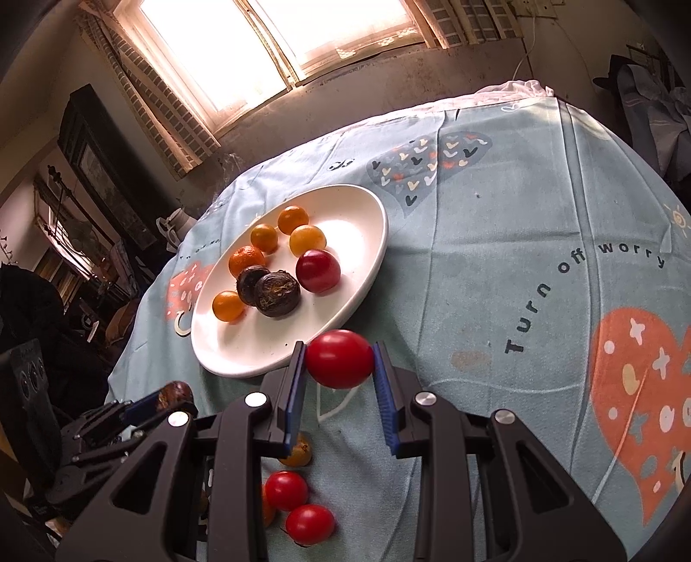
> If someone denied that the orange fruit at (245, 256) is nearer the camera than the red tomato at (339, 358), would they be wrong or right?
a) wrong
b) right
b) right
> If the red fruit at (286, 488) were perfectly sharp in this shot, would any blur on the orange fruit at (245, 256) come from it being in front of the focus or behind the focus?
a) in front of the focus
b) behind the focus
b) behind the focus
